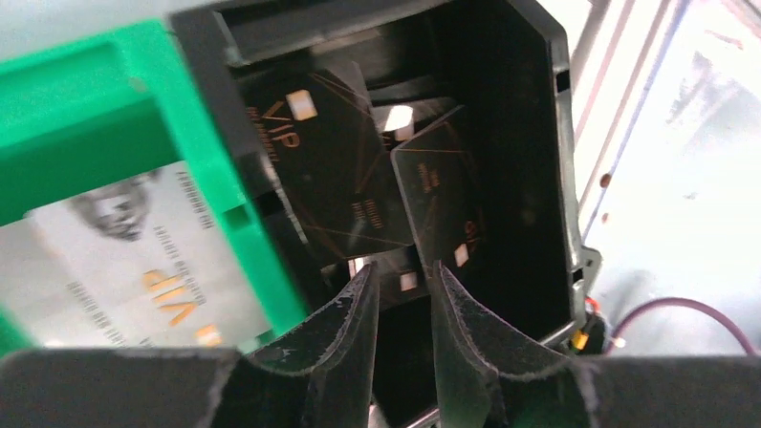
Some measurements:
Input: Which image half, left or right, should the arm drop a lid in so it shares a side with the part of the black bin @ (535, 143)?
Output: right
Input: Which way should a virtual pan shift the view, left or right, so that the light card @ (124, 277) drifts toward the centre?
Output: left
